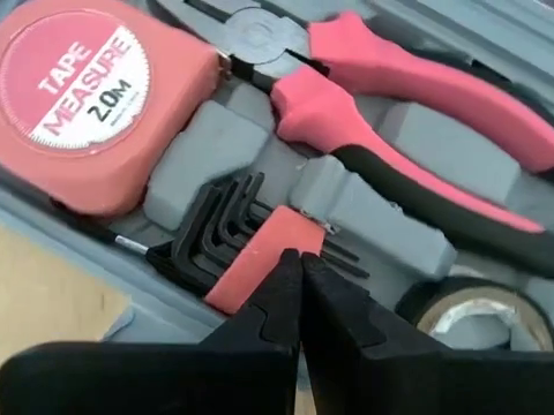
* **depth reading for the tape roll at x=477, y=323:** 4 inches.
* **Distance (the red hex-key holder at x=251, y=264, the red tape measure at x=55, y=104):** 3 inches.
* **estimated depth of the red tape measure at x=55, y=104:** 4 inches.
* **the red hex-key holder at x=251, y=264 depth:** 4 inches.
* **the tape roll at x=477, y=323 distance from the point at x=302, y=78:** 4 inches.
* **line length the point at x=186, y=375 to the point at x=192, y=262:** 3 inches.
